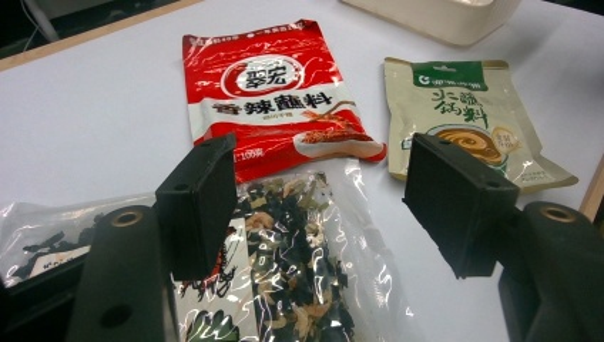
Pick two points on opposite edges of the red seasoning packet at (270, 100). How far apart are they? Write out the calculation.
Real size ≈ 15.3 cm
Endpoints: (190, 112), (346, 90)
Size in the image = √((346 − 190)² + (112 − 90)²) = 158 px
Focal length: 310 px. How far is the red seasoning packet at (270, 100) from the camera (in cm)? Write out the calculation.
Depth = focal length × real size ÷ size in the image = 310 × 15.3 ÷ 158 = 30.0 cm
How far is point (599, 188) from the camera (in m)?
0.234
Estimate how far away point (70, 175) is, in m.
0.237
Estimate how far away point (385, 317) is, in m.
0.166
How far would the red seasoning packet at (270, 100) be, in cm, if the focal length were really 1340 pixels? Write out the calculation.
Depth = focal length × real size ÷ size in the image = 1340 × 15.3 ÷ 158 = 129.8 cm
